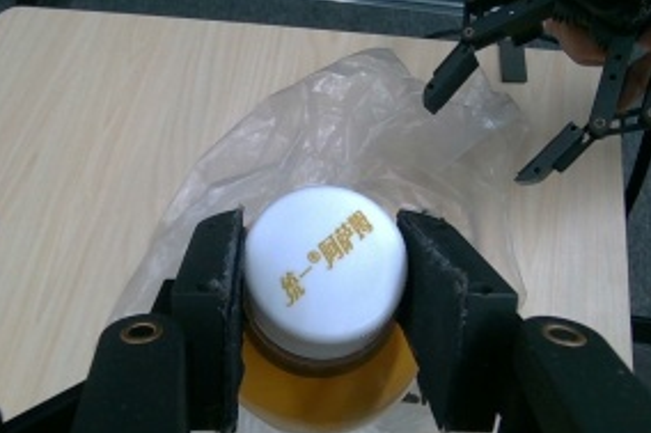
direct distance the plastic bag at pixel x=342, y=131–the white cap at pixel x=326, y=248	24.0 cm.
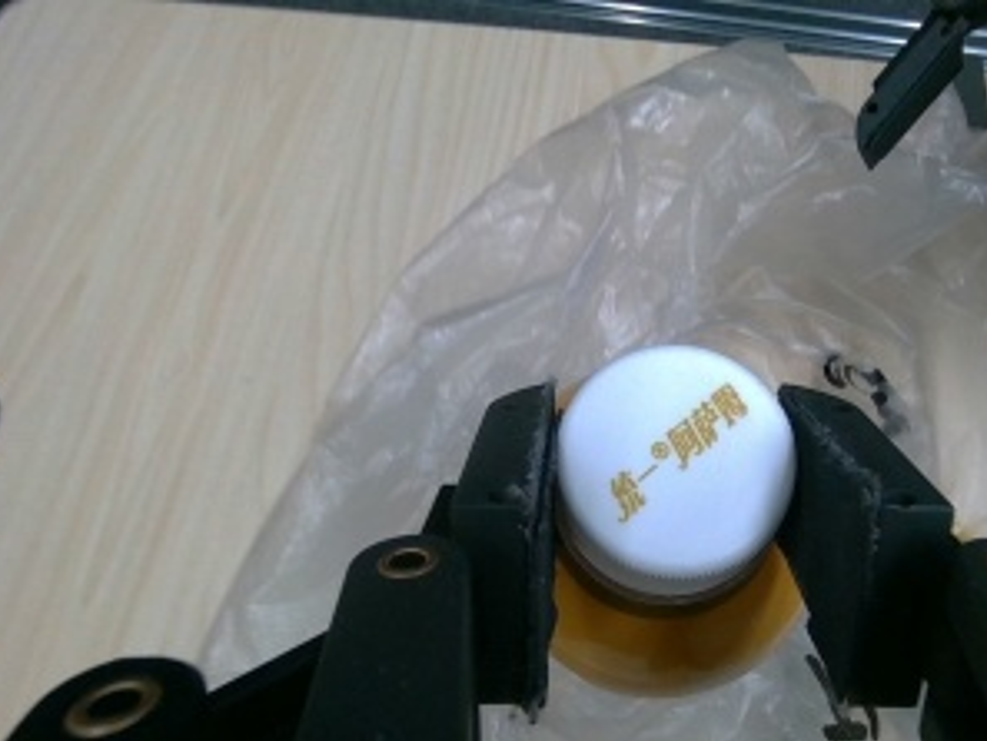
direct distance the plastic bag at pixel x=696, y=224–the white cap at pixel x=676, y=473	15.8 cm.
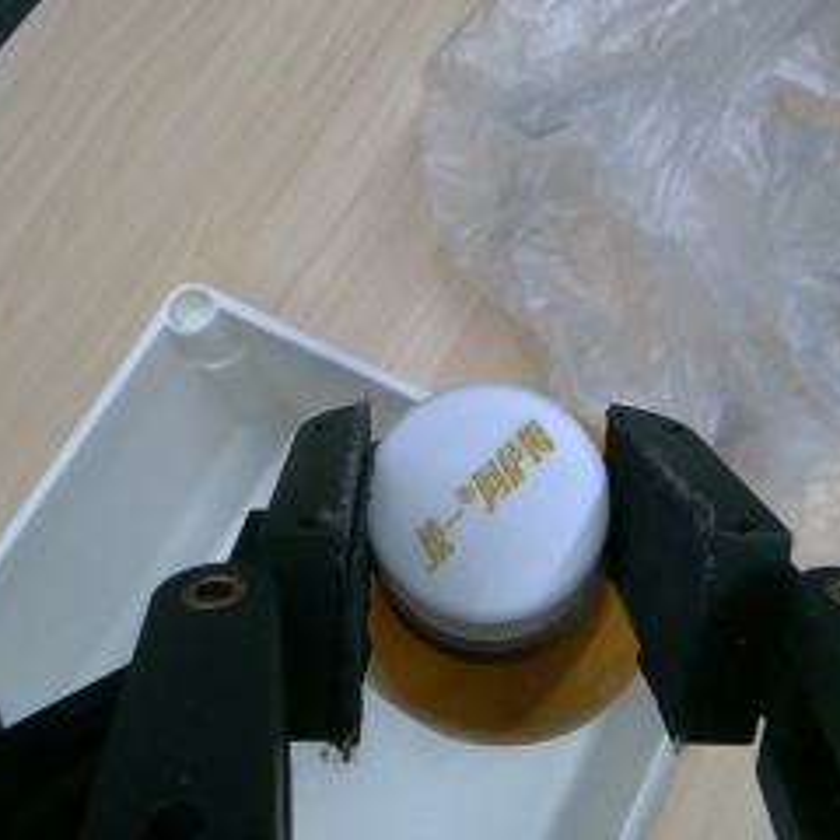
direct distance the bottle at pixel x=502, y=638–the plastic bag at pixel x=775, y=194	21.3 cm.
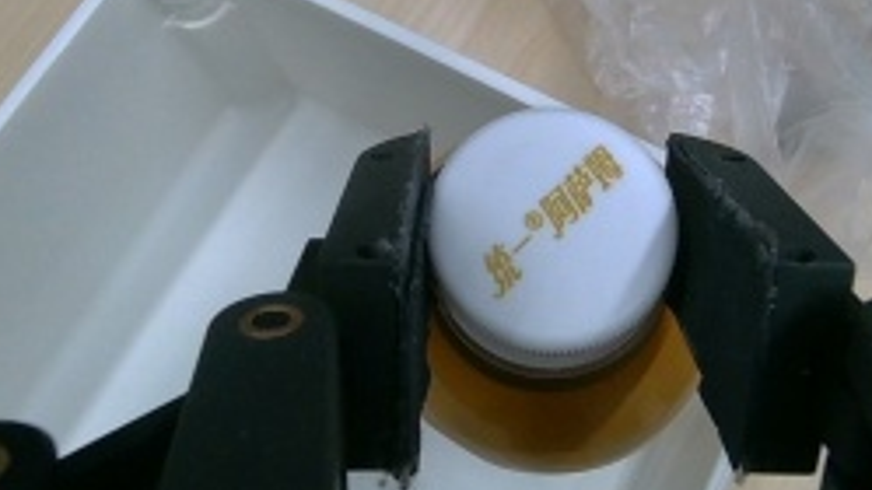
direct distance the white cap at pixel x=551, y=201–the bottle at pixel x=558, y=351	1.7 cm.
